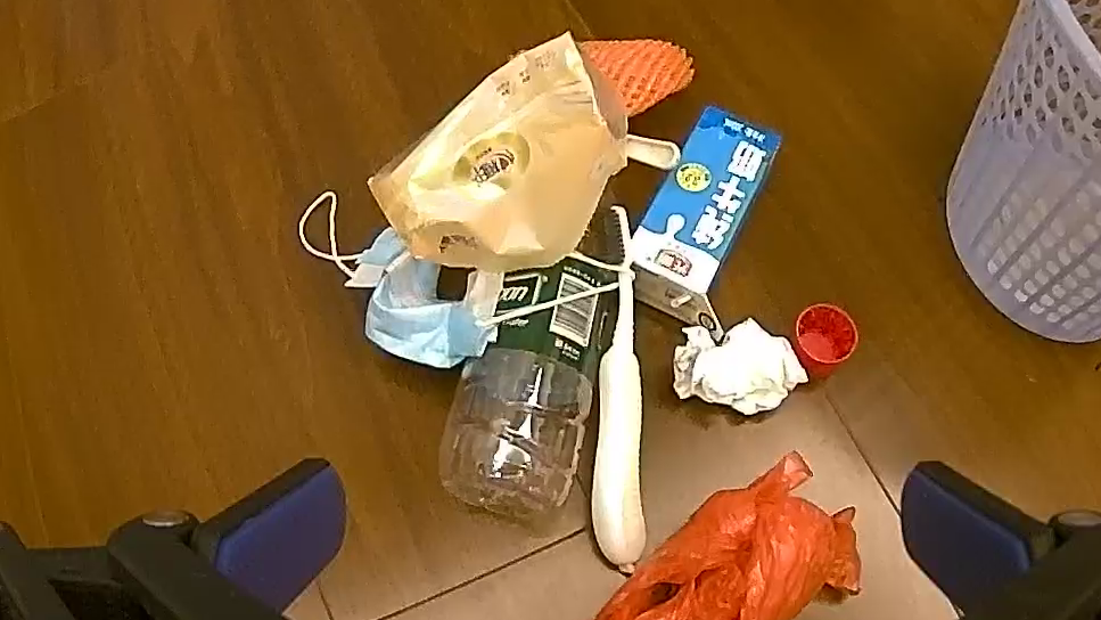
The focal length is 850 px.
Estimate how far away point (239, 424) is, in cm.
41.2
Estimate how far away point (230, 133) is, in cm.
50.0
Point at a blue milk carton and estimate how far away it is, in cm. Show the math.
Location: (688, 230)
Edges: (654, 200), (739, 227)
Apparent span = √((739 - 654)² + (227 - 200)²) = 89 px
Actual span ≈ 4.9 cm
Depth = focal length × actual span / apparent span = 850 × 4.9 / 89 = 46.8 cm
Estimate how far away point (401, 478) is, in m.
0.411
